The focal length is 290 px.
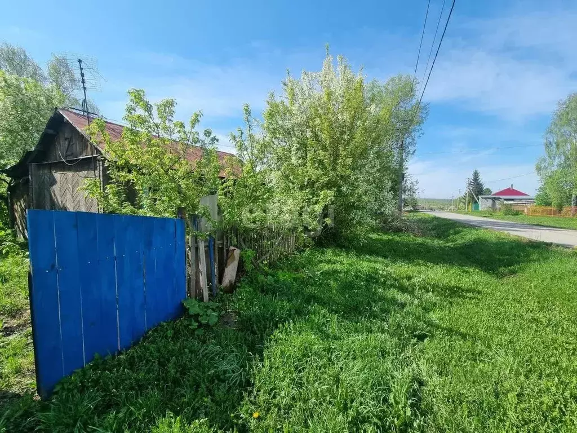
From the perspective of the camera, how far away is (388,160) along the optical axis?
37.2 ft

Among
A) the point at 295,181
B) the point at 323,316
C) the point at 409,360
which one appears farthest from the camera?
the point at 295,181

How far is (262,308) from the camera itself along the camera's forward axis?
151 inches

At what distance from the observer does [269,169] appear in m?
9.12

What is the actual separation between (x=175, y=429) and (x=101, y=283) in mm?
1498

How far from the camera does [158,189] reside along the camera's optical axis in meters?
4.69

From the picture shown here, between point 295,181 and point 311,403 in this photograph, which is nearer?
point 311,403

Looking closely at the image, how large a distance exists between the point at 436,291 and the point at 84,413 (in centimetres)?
525

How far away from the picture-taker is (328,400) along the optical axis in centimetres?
227

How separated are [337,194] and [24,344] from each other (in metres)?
7.66

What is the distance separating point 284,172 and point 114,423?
7.81 meters

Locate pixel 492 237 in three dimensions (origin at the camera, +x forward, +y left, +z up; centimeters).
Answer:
(1323, -923, -96)

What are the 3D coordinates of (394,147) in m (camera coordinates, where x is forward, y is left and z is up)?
(18.36, -6.68, 4.30)

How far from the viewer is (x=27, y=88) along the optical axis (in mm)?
12664

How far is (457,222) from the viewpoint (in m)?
23.4

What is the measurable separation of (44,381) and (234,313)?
214 centimetres

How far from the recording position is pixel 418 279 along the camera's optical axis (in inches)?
232

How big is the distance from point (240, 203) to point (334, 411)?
396 centimetres

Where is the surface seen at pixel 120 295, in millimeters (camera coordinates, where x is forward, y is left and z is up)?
(2947, 1692, -799)

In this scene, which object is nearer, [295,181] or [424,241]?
[295,181]

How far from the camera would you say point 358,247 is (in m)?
10.1

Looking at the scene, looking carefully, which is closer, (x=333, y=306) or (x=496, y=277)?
(x=333, y=306)

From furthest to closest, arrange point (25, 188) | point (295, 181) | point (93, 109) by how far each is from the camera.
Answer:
point (93, 109), point (25, 188), point (295, 181)
